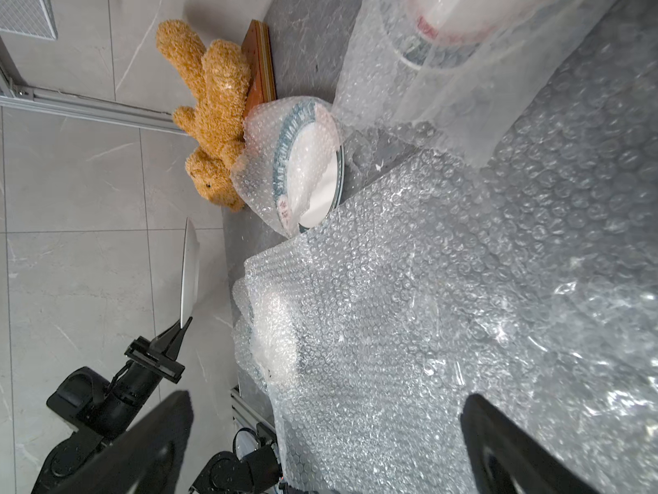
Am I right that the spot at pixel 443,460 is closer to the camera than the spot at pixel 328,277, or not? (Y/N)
Y
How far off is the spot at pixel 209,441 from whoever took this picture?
I'd say 75.1 centimeters.
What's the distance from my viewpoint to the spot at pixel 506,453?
The camera is 7.1 centimeters from the spot at pixel 506,453.
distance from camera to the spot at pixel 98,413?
About 44.1 centimeters.
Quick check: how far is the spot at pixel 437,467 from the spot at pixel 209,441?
Around 71.7 centimeters.
